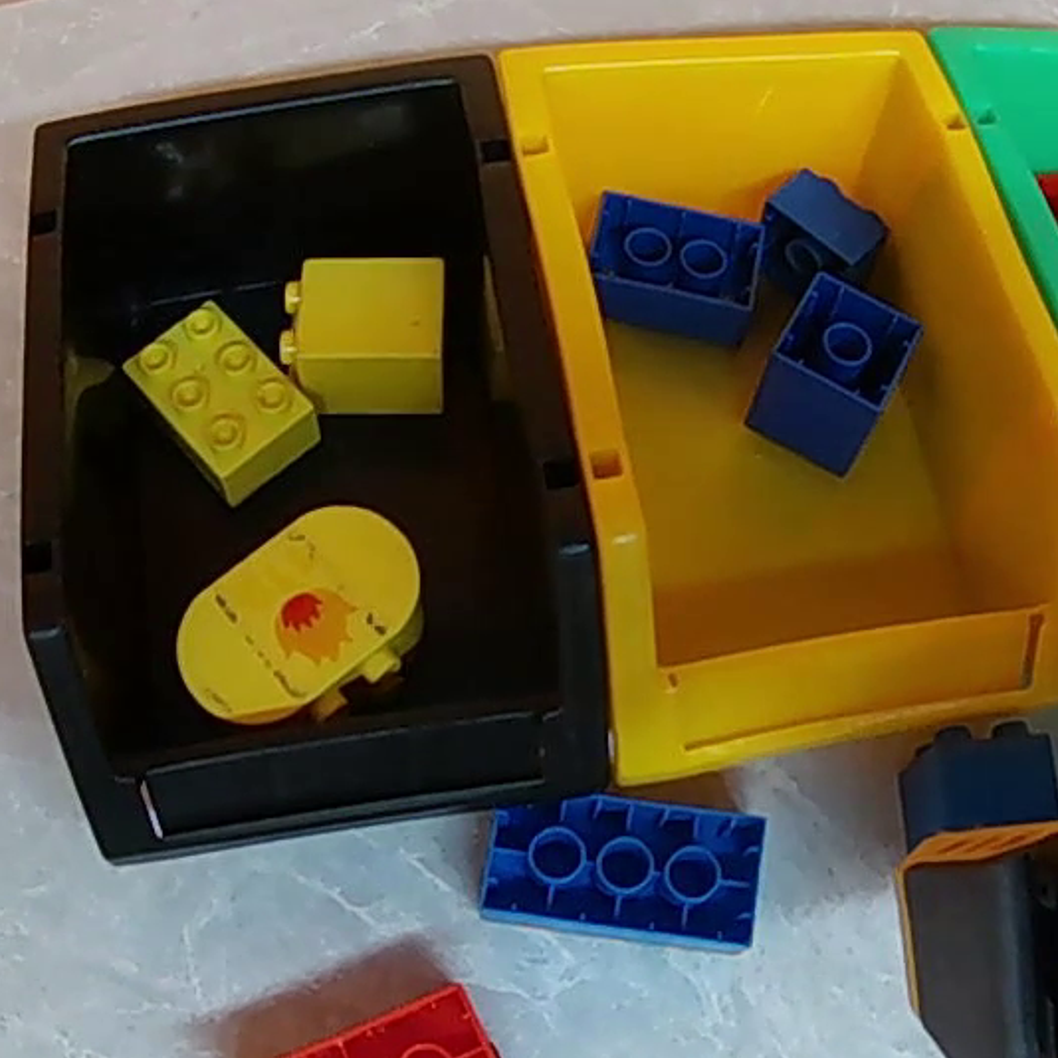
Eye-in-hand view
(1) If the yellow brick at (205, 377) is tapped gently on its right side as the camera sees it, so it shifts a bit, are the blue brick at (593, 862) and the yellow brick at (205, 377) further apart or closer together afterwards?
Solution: further apart
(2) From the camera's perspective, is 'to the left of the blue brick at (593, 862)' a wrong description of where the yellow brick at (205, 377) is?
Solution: no
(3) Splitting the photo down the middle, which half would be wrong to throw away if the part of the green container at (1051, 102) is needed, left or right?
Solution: right
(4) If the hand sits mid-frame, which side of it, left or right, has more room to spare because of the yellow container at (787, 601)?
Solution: left
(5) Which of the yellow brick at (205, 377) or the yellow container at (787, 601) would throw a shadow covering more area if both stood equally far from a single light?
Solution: the yellow container
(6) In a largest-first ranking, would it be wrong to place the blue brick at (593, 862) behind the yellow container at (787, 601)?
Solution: no
